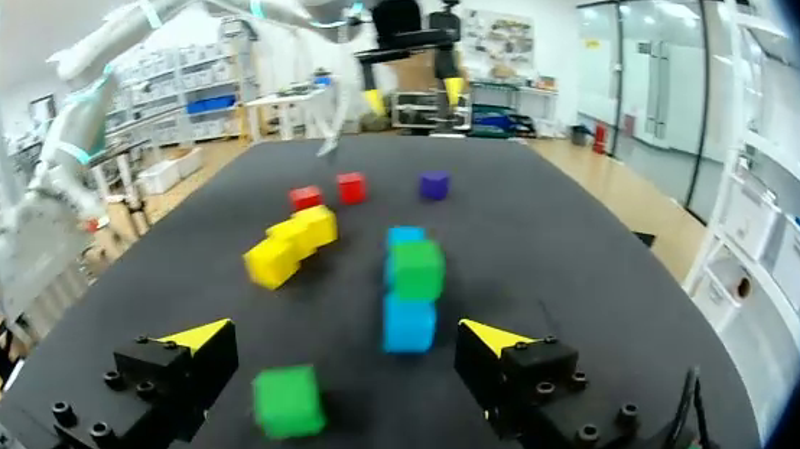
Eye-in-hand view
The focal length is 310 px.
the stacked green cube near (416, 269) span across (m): 0.034
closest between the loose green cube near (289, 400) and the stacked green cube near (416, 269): loose green cube
